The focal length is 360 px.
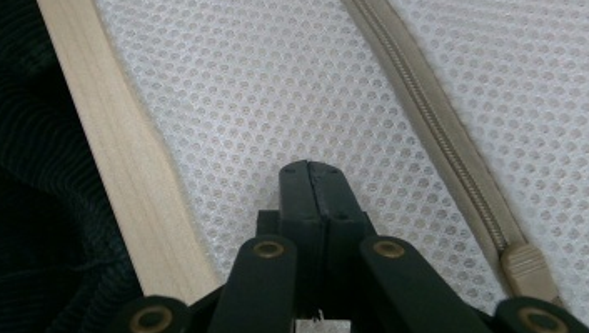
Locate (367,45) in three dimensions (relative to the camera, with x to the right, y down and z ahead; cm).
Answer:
(2.4, -4.0, 12.0)

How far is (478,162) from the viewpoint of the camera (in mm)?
114

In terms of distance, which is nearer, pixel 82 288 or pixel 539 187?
pixel 539 187

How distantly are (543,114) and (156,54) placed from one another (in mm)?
127

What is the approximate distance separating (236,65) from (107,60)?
46 mm

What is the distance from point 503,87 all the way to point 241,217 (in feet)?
0.30

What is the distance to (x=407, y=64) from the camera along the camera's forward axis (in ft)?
0.39

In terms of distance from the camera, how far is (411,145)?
11.6cm

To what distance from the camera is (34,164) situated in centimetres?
13.2

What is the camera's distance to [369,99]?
11.8 cm

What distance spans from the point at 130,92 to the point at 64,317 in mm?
95

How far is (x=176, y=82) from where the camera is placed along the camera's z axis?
4.79 inches

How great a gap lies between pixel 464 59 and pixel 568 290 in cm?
7.6

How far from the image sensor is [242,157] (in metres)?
0.12

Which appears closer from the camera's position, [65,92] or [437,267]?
[437,267]

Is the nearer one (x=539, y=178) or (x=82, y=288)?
(x=539, y=178)

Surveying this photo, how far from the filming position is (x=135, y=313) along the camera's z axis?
0.168 ft

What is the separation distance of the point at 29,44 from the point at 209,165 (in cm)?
9.8

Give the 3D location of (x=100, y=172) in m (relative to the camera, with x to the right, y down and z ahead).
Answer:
(-0.065, 0.002, 0.118)

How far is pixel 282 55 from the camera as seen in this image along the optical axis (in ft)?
0.40

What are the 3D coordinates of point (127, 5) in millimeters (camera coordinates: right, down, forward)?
(-59, -57, 126)
